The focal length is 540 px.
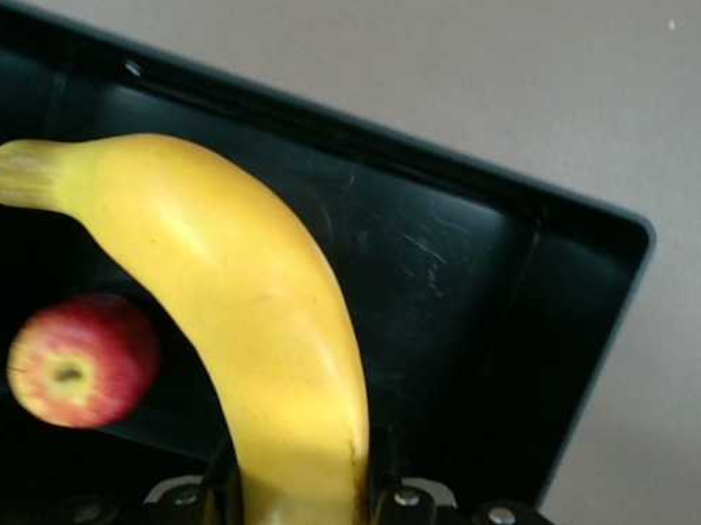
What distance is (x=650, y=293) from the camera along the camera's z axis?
35.0cm

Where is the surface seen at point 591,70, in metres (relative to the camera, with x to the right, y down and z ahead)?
(0.143, -0.114, 0.323)

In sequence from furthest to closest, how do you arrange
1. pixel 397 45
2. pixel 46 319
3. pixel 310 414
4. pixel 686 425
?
pixel 686 425, pixel 397 45, pixel 46 319, pixel 310 414

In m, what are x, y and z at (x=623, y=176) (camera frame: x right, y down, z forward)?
(0.168, -0.053, 0.335)

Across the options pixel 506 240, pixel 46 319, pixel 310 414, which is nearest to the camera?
pixel 310 414

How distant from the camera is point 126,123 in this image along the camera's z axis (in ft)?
1.024

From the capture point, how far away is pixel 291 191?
32.5 cm

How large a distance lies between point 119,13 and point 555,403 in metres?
0.318

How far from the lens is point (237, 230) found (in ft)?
0.405

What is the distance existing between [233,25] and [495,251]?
0.206m

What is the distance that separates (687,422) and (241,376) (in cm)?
36.1

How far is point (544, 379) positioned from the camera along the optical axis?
0.287 meters

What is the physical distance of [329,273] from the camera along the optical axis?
0.443ft

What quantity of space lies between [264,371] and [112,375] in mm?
179

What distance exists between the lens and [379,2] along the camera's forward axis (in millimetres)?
310

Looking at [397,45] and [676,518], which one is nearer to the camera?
[397,45]

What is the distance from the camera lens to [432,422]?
0.357 metres

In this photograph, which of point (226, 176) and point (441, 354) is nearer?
point (226, 176)

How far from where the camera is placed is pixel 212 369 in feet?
0.432

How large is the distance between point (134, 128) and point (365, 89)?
137mm

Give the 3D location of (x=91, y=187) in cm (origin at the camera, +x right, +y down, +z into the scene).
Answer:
(-6.1, -1.8, 12.6)

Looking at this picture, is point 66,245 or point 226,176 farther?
point 66,245

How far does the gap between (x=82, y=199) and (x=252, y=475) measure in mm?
80
